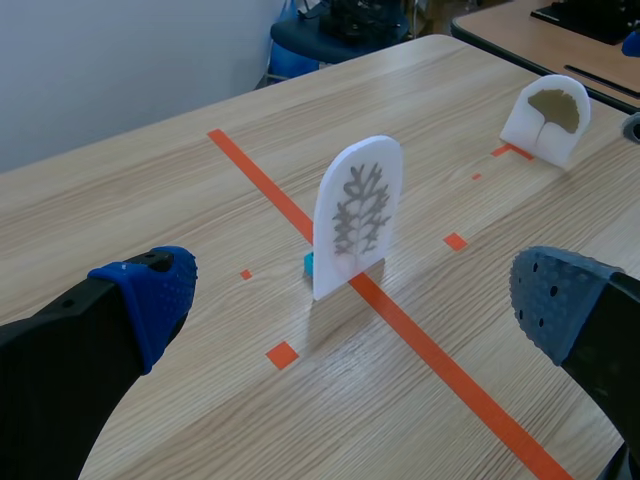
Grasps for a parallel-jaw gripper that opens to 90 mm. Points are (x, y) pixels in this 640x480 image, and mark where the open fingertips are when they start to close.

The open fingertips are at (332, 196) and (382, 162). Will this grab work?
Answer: No

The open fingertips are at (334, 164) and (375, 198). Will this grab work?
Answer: Yes

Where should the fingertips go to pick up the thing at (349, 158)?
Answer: [[311, 200], [409, 160]]

